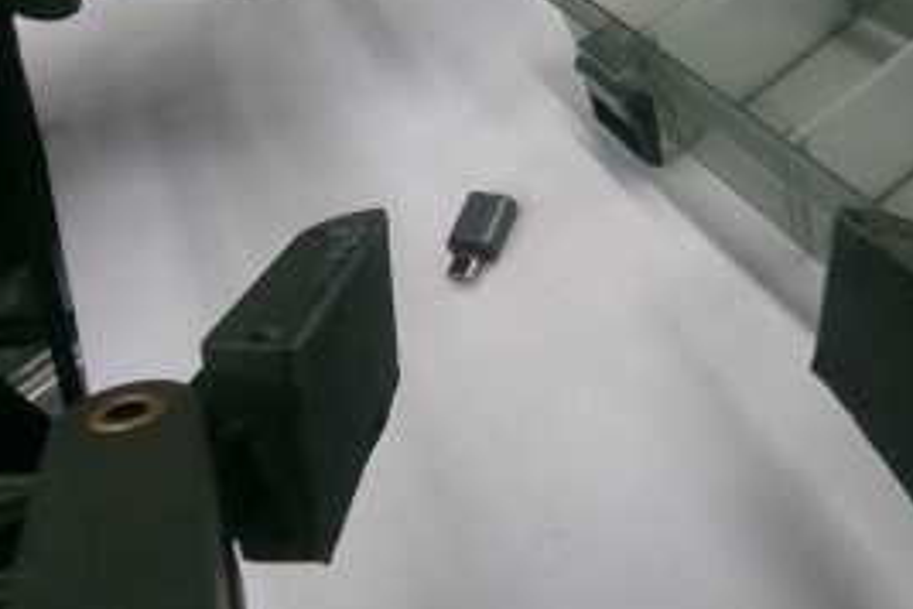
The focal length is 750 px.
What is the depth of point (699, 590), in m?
0.15
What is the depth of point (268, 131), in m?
0.27
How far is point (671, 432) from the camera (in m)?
0.17
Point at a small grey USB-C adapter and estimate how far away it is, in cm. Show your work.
Pixel: (490, 213)
Endpoints: (455, 280), (497, 197)
Size in the image = sqrt((497 - 455)**2 + (280 - 197)**2) = 93 px
Actual size ~ 2.6 cm
Distance from the camera = focal length * actual size / size in the image = 750 * 2.6 / 93 = 21.0 cm
